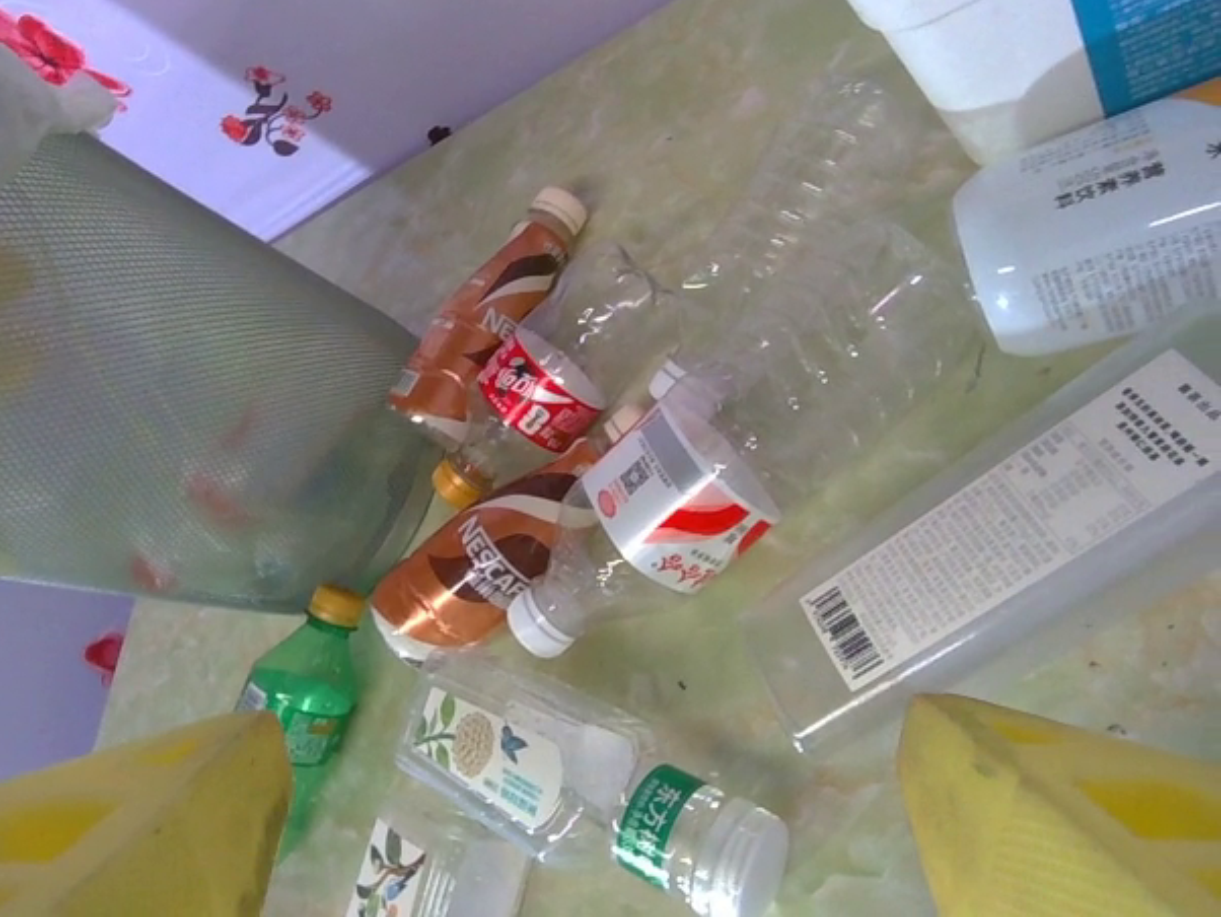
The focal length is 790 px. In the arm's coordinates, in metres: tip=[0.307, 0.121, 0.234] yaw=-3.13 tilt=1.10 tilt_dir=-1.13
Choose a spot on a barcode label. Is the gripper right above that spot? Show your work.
Barcode label: pixel (1019, 552)
Where the gripper would land: (1053, 814)
Error right in the image ≈ 0.022 m (measured parallel to the ground, though from here the point appears left of the landing spot)
Error up in the image ≈ 0.062 m
Image right, in the arm's axes = (cos(yaw), sin(yaw)) = (cos(-3.13), sin(-3.13)) = (-1.000, -0.012)
Image up, in the arm's axes = (-sin(yaw), cos(yaw)) = (0.012, -1.000)
Move = error right * image right + error up * image up = 0.022 * (-1.000, -0.012) + 0.062 * (0.012, -1.000) = (-0.021, -0.062) m
Goal = tip + move = (0.307, 0.121) + (-0.021, -0.062) = (0.286, 0.059) m
Length of the move = sqrt((-0.021)^2 + (-0.062)^2) = 0.065 m
Lined up (within 0.02 m)? 0.065 >= 0.02, so no
